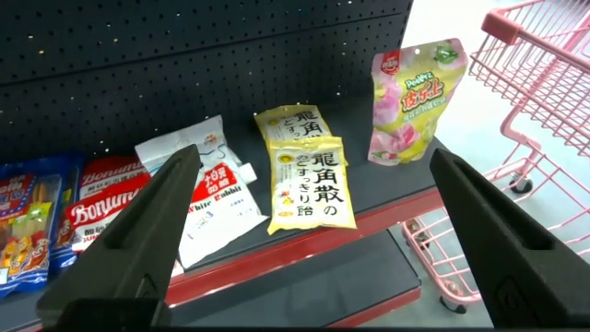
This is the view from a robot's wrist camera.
i need the depth for the surface at (392, 87) Maybe 45.3 cm.
Where in the image can you see a shelf? (392, 188)
bags visible? True or false? True.
